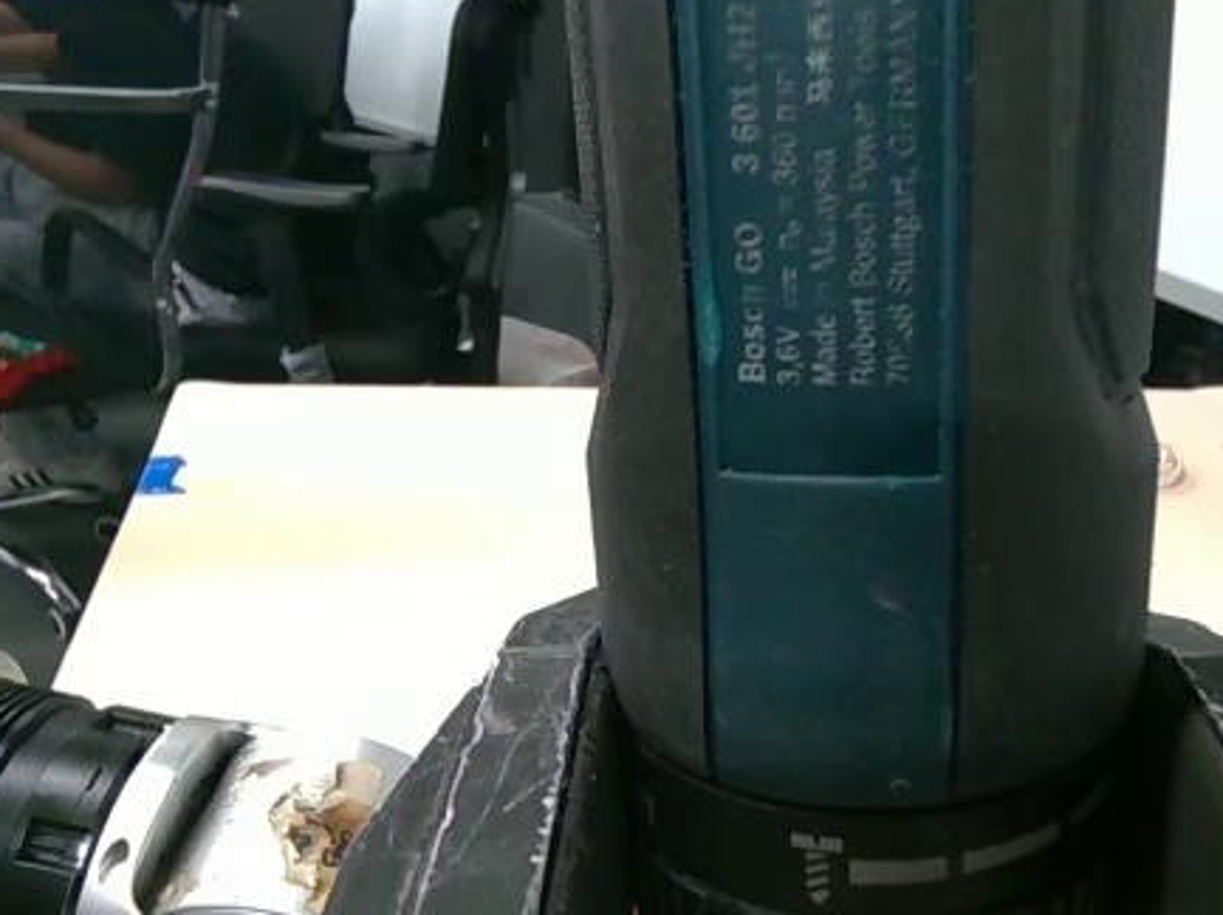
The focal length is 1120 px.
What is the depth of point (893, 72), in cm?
5.7
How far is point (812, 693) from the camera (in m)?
0.07
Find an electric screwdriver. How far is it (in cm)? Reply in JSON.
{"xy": [874, 55], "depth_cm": 5.7}
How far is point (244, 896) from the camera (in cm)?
20.8
